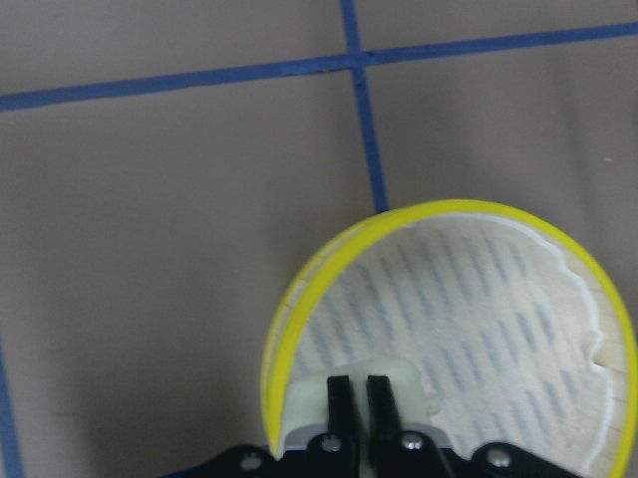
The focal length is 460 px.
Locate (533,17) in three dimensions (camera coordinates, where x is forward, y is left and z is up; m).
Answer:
(0.342, -0.156, 0.164)

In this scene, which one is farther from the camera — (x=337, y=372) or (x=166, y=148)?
(x=166, y=148)

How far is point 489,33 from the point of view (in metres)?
0.334

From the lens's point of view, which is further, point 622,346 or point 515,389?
point 515,389

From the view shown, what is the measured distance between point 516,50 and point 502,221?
145 mm

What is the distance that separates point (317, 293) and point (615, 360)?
19.3 cm

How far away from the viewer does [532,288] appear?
29.4 cm

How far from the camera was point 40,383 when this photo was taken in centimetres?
26.5

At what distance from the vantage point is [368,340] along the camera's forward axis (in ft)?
0.926

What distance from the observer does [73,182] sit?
27.3 centimetres

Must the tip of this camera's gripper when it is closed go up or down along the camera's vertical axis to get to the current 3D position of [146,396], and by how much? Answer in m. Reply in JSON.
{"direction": "down", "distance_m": 0.037}

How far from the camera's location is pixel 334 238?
0.300 meters

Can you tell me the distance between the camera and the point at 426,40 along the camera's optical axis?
32.3cm

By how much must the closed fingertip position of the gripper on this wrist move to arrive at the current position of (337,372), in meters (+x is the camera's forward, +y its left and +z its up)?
(-0.001, 0.007, 0.012)

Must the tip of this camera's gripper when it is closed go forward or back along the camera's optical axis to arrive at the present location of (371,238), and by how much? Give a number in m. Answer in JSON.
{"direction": "forward", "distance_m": 0.088}

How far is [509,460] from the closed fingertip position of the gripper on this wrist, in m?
0.065

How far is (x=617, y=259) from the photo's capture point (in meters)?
0.348

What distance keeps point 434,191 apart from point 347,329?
0.376 ft

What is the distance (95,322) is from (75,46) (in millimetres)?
166

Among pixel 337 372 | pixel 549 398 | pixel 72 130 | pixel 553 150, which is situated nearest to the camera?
pixel 337 372

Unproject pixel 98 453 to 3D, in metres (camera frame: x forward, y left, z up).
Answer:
(0.269, 0.132, -0.126)

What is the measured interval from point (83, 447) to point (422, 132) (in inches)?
11.43

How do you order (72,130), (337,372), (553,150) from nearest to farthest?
(337,372)
(72,130)
(553,150)

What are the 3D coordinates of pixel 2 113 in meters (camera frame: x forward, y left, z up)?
(0.266, 0.186, 0.073)

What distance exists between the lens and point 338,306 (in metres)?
0.279

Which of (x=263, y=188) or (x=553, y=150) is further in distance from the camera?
(x=553, y=150)

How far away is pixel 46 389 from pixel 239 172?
0.558ft
